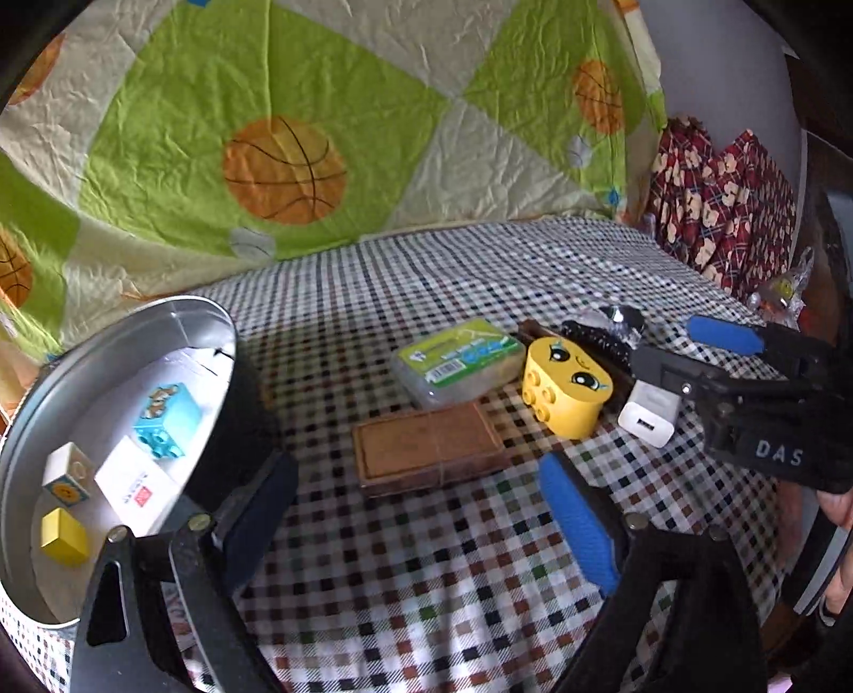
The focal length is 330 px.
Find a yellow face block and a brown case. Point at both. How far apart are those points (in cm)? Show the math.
Yellow face block: at (566, 388), depth ≈ 16.5 cm
Brown case: at (407, 451), depth ≈ 15.9 cm
Gap in the image plane ≈ 9.2 cm
Depth gap = 16.5 - 15.9 = 0.6 cm
Total distance = √(gap in the image plane² + depth gap²) = √(9.2² + 0.6²) = 9.2 cm
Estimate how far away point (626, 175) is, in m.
0.47
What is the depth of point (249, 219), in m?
0.35
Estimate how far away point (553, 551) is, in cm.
12.4
